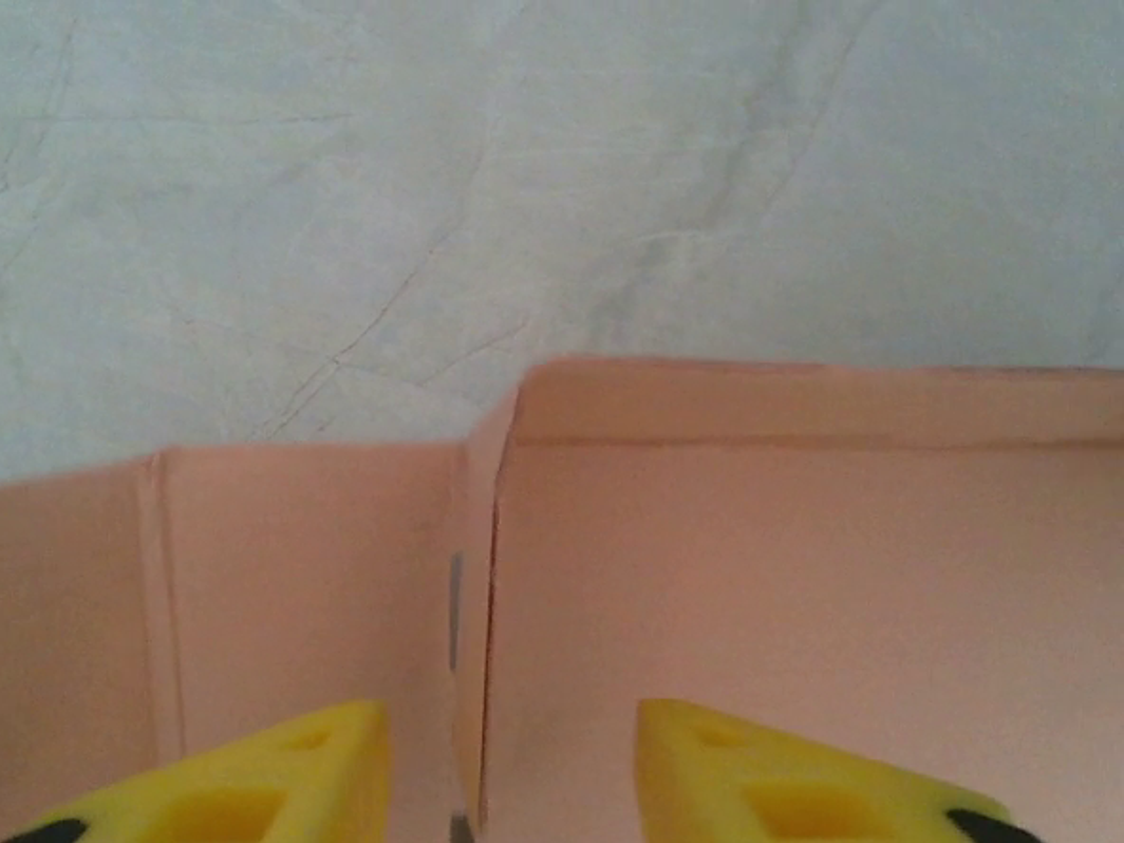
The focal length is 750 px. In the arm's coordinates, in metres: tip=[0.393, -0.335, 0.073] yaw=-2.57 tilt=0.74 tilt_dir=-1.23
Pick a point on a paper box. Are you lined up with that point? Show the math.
Paper box: pixel (802, 627)
Spot straight below the gripper: (462, 716)
Offset right in the picture ≈ 0.068 m
Offset up in the picture ≈ 0.016 m
Picture right, in the arm's axes = (cos(yaw), sin(yaw)) = (cos(-2.57), sin(-2.57)) = (-0.841, -0.541)
Picture up, in the arm's axes = (-sin(yaw), cos(yaw)) = (0.541, -0.841)
Move = offset right × picture right + offset up × picture up = 0.068 × (-0.841, -0.541) + 0.016 × (0.541, -0.841) = (-0.049, -0.050) m
Target = tip + move = (0.393, -0.335) + (-0.049, -0.050) = (0.344, -0.385) m
Length of the move = √((-0.049)² + (-0.050)²) = 0.070 m
Lined up (within 0.02 m)? 0.070 ≥ 0.02, so no
